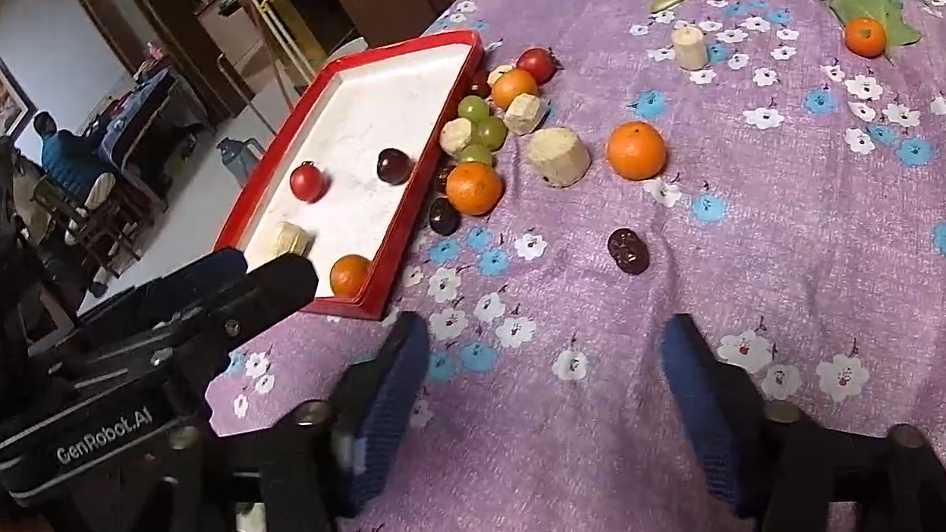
<question>If the image were flipped only top to bottom, which side of the small dark fruit near x=394, y=165 would the leaf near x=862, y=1 be on, right or left?</question>
<answer>Right</answer>
<question>If y counts upward from the bottom of the image, does min(y of the leaf, y of the orange near x=634, y=145) equal the y of the leaf?</question>
<answer>No</answer>
<question>If this photo were mirrored horizontally, would the leaf appear to the left or right of the orange near x=634, y=145?</question>
<answer>Left</answer>
<question>If the image is cropped to the columns between its left edge and the orange near x=634, y=145's center, is the small dark fruit near x=394, y=165's center inside the crop?</question>
<answer>Yes</answer>
